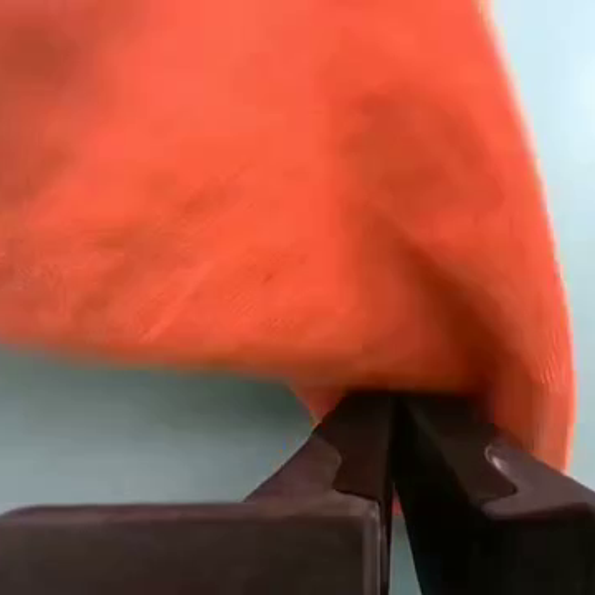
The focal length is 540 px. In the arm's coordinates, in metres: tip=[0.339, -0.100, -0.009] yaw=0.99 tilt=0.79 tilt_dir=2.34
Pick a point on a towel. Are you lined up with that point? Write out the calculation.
Towel: at (220, 197)
Spot straight below the gripper: (389, 394)
Error right in the image ≈ -0.037 m
Error up in the image ≈ 0.034 m
Image right, in the arm's axes = (cos(yaw), sin(yaw)) = (cos(0.99), sin(0.99)) = (0.549, 0.836)
Image up, in the arm's axes = (-sin(yaw), cos(yaw)) = (-0.836, 0.549)
Move = error right * image right + error up * image up = -0.037 * (0.549, 0.836) + 0.034 * (-0.836, 0.549) = (-0.049, -0.012) m
Target = tip + move = (0.339, -0.100) + (-0.049, -0.012) = (0.290, -0.112) m
Length of the move = sqrt((-0.049)^2 + (-0.012)^2) = 0.050 m
Lined up (within 0.02 m)? 0.050 >= 0.02, so no
